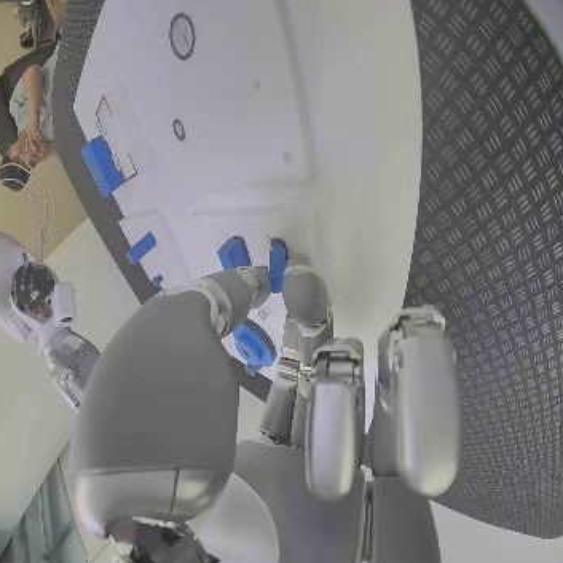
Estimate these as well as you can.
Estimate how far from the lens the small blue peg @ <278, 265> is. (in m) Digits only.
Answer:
0.132
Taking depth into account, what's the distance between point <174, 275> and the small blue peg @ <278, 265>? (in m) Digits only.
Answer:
0.190
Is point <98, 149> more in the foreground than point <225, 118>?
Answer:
no
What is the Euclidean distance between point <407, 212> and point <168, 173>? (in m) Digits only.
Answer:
0.181
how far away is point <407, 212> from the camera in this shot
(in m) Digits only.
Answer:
0.092
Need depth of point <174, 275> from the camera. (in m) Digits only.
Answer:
0.261
